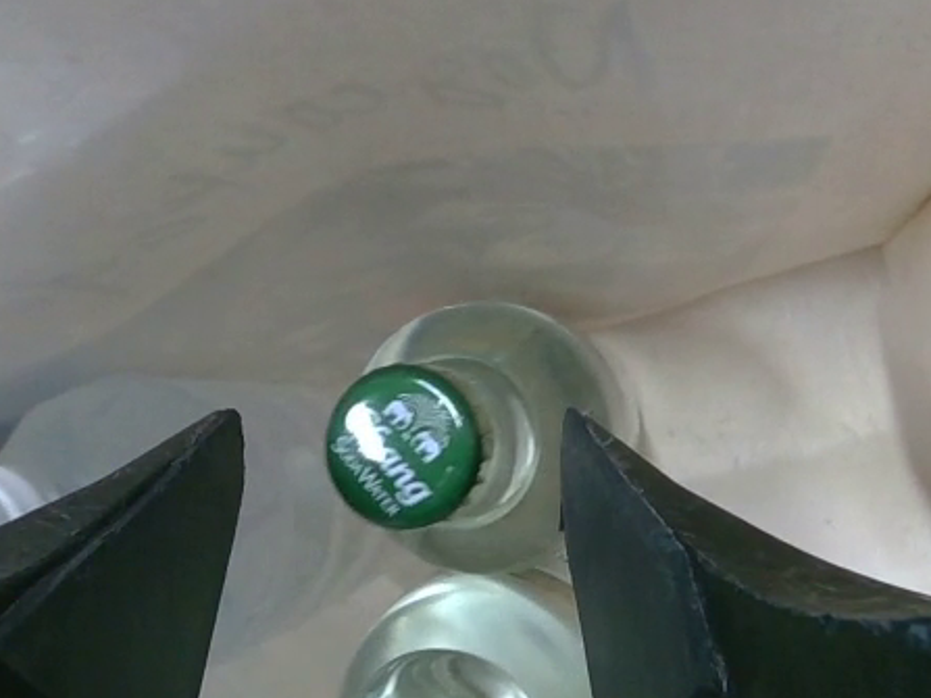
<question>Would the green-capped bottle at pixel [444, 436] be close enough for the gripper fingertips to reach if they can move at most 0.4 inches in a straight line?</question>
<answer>No.</answer>
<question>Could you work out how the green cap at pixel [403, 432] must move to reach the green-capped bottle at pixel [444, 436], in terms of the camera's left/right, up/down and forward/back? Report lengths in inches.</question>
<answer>Right: 0.3 inches, down: 0.0 inches and back: 0.1 inches.</answer>
